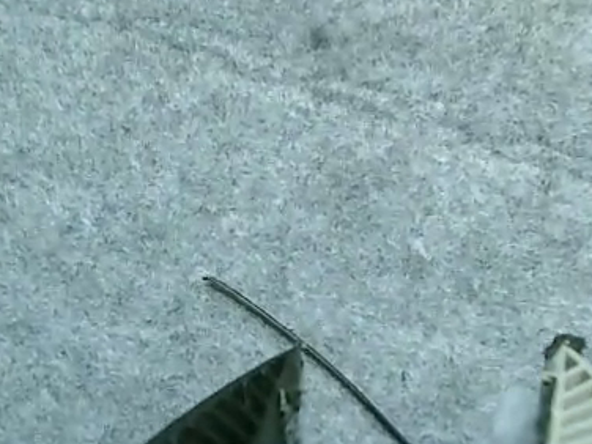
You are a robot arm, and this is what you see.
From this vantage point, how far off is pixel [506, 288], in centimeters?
16.8 centimeters

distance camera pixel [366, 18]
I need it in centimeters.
17.2 centimeters

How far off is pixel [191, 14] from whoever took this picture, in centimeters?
18.3 centimeters

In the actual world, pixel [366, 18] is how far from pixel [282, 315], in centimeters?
7.6 centimeters

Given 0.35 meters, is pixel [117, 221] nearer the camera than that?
yes

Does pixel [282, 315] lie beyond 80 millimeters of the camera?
yes

